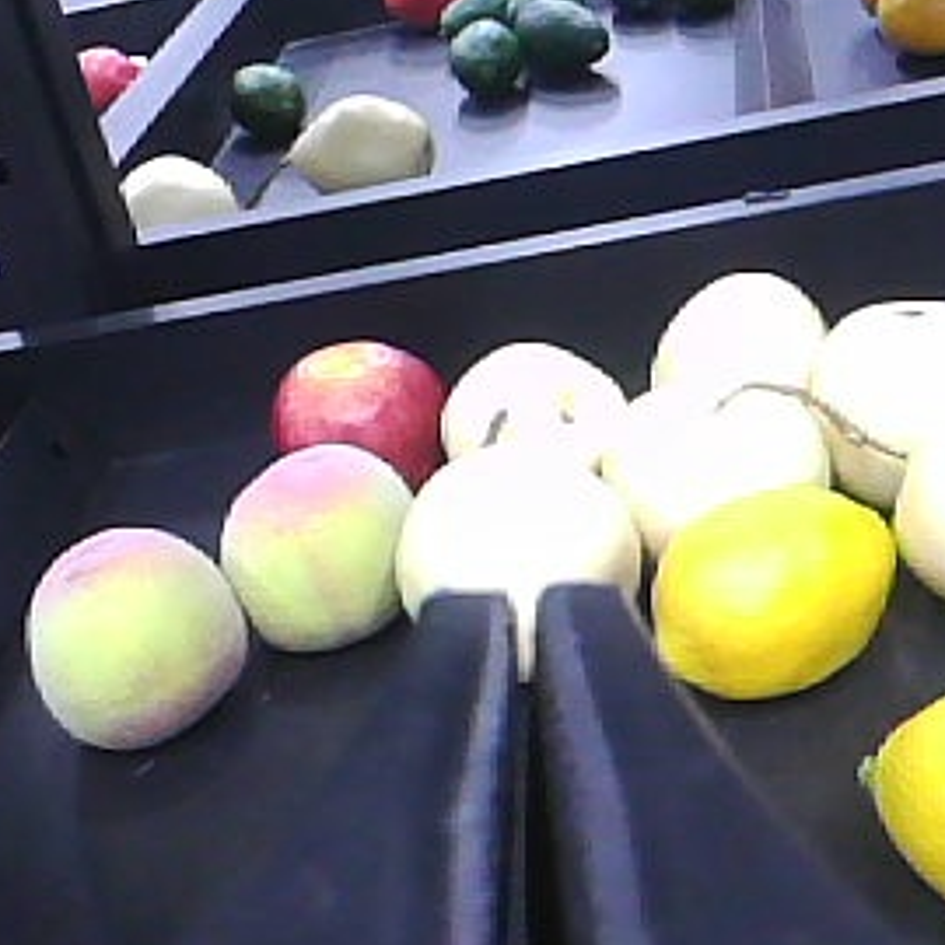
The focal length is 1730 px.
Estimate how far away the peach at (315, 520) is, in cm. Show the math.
Actual size ≈ 7.8 cm
Opposite edges: (303, 647), (323, 445)
Size in pixels = √((323 − 303)² + (647 − 445)²) = 203 px
Distance from the camera = focal length × actual size ÷ size in pixels = 1730 × 7.8 ÷ 203 = 66.5 cm
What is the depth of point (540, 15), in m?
1.30
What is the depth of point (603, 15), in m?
1.46
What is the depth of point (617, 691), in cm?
10.1
